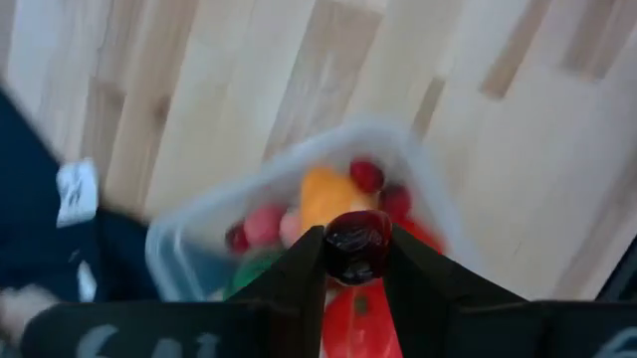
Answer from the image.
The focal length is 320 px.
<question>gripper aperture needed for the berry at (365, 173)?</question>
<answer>1.0 in</answer>
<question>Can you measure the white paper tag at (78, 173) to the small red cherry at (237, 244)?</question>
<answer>6.7 in</answer>
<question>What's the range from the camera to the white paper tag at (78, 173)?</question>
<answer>11.2 in</answer>
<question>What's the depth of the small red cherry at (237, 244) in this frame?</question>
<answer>9.4 in</answer>
